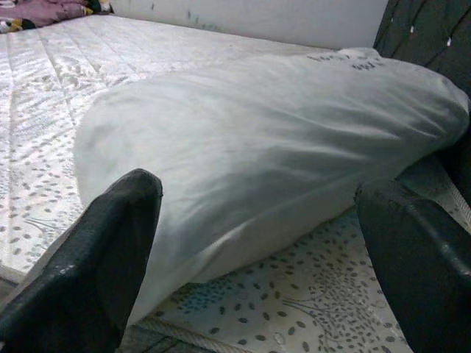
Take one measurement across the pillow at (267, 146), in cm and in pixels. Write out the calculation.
True size ≈ 23.2 cm
Endpoints: (226, 64), (309, 230)
Apparent size = √((309 − 226)² + (230 − 64)²) = 186 px
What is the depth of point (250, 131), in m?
0.28
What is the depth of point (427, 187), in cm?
48.1
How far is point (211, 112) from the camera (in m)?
0.30
